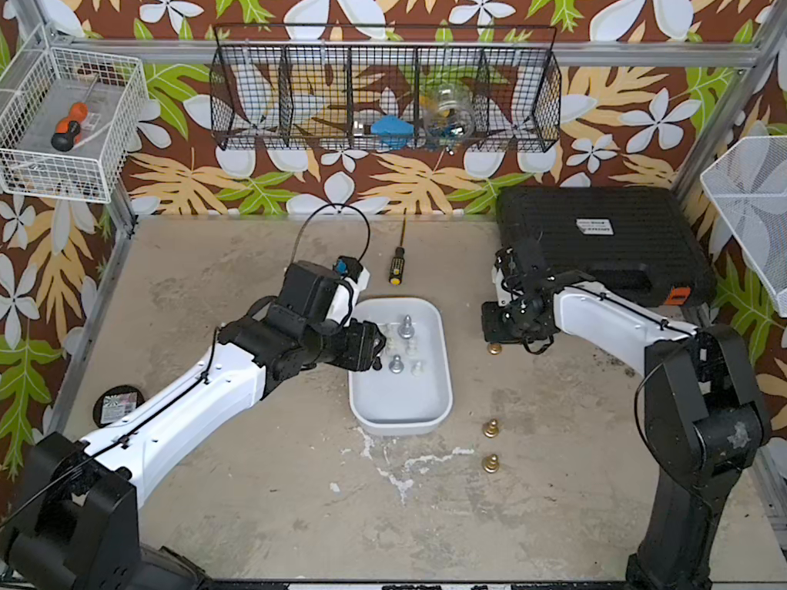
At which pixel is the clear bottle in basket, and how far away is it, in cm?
(449, 103), 93.2 cm
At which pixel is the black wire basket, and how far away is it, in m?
(319, 88), 0.995 m
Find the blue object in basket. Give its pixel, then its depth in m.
(393, 131), 0.975 m
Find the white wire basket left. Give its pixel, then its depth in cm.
(59, 124), 81.7 cm
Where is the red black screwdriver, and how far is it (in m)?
(67, 129), 0.807 m
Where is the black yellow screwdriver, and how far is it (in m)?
(396, 276), 1.112 m
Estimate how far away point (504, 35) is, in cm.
94.6
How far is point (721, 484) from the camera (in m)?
0.555
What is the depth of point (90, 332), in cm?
110.9
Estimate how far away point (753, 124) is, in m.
1.003
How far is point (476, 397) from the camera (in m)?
0.974
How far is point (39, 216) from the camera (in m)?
0.952
